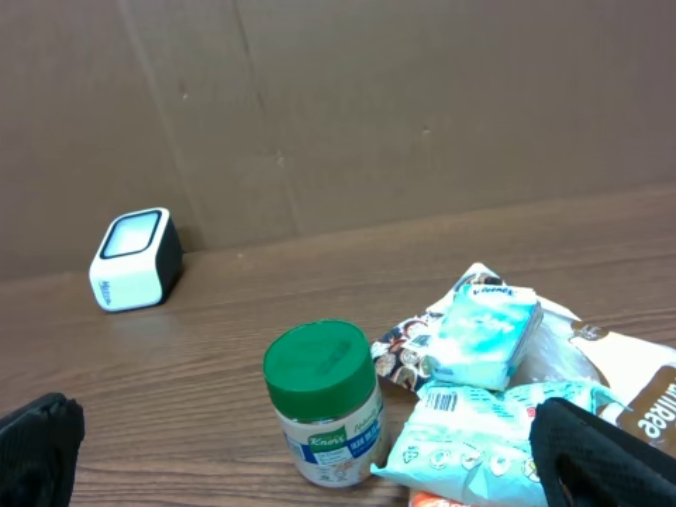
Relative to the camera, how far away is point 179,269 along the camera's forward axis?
0.623m

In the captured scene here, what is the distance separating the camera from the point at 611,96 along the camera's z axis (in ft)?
1.734

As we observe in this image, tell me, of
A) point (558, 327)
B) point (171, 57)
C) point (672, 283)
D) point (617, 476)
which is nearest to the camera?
point (617, 476)

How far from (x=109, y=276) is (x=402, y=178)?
387 millimetres

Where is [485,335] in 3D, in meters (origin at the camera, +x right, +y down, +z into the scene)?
(0.088, 0.049, 0.278)

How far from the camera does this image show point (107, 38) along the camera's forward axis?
1.836ft

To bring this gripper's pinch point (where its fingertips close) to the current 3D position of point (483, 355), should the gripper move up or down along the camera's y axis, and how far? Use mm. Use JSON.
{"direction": "down", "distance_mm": 24}

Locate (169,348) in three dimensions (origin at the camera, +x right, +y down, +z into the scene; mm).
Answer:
(-174, 98, 465)

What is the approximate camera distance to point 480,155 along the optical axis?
57.7cm

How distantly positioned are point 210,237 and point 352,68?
0.318m

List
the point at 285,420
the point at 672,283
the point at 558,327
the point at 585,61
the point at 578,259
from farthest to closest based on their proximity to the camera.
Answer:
the point at 585,61, the point at 578,259, the point at 672,283, the point at 558,327, the point at 285,420

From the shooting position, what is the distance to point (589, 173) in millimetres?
572

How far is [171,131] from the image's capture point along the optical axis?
1.999ft

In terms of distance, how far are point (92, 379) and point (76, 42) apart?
0.426 metres

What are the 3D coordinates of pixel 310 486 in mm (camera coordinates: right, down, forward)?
(-18, 148, 289)

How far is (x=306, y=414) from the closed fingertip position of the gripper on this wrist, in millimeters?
167

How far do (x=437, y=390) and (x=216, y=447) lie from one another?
16.9cm

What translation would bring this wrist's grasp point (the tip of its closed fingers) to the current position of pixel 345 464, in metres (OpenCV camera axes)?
(0.009, 0.089, 0.174)

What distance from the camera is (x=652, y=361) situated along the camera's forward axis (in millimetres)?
287

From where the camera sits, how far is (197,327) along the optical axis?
49.1 centimetres

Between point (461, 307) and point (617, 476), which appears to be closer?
point (617, 476)

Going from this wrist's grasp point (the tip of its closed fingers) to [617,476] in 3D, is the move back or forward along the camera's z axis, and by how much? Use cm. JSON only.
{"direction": "back", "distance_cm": 2.1}

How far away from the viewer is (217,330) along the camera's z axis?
1.562 ft

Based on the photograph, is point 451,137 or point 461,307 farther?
point 451,137

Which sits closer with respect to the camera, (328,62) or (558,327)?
(558,327)

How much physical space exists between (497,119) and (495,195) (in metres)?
0.097

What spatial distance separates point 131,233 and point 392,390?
1.340 feet
